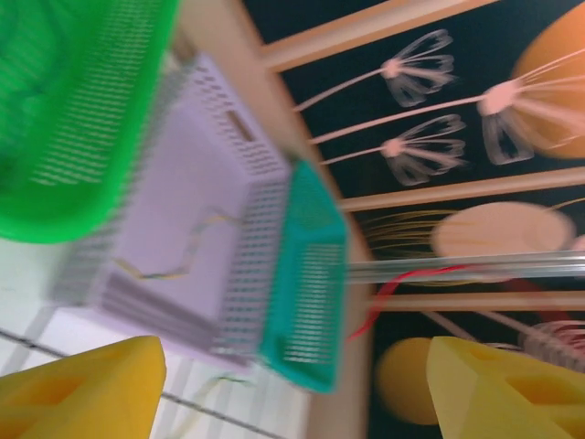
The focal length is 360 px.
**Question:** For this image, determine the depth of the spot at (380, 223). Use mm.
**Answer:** Around 802 millimetres.

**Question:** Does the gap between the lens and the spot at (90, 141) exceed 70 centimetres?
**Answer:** No.

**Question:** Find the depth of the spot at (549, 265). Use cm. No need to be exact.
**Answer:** Around 76 centimetres.

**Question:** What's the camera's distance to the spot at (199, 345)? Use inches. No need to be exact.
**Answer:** Around 19 inches.

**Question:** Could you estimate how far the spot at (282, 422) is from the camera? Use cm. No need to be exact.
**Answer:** Around 68 centimetres.

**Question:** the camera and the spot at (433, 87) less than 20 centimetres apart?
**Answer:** No.

